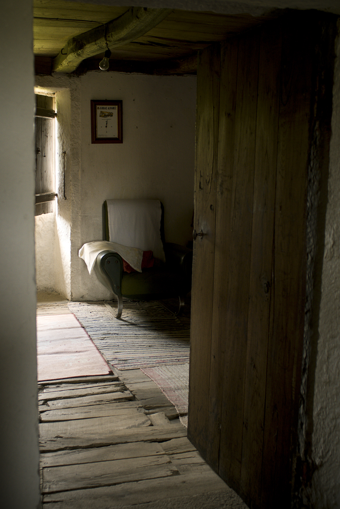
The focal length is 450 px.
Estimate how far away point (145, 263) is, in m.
4.289
